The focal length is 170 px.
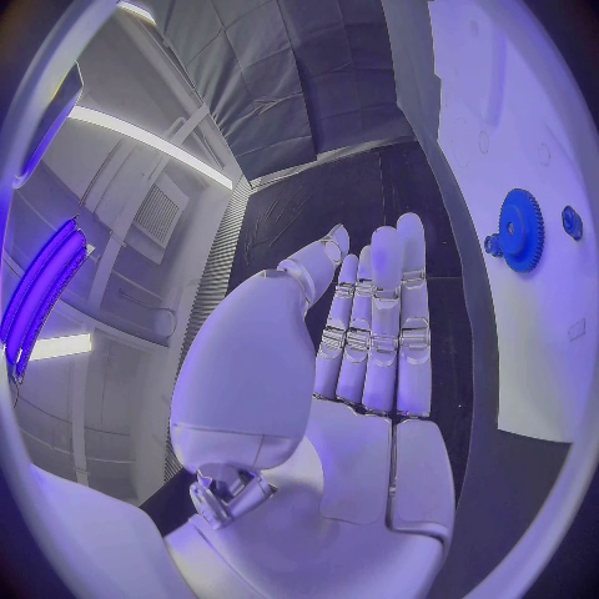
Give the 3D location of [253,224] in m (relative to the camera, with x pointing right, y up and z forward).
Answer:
(-0.377, 0.472, 1.236)

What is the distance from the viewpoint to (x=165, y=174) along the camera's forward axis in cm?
144.9

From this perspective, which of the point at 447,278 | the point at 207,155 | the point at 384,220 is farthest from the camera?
the point at 207,155

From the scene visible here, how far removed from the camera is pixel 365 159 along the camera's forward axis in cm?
94.2

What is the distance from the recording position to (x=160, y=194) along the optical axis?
1.425 metres

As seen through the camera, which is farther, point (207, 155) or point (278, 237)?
point (207, 155)

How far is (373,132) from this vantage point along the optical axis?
87.7cm

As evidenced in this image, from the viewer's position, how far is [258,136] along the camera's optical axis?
1023 millimetres

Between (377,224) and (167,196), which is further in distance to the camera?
(167,196)

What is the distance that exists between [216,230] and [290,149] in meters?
0.952

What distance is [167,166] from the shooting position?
1458 millimetres

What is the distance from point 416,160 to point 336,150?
0.595 metres

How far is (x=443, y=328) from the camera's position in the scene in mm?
533

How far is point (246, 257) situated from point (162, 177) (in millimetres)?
1616

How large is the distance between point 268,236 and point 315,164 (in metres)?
0.602

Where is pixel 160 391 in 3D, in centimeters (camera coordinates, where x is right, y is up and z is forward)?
(-130.1, -67.0, 114.1)

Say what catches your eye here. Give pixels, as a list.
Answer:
- board (499, 101)
- peg (572, 224)
- gear (518, 227)

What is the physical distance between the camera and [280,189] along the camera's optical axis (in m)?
1.238
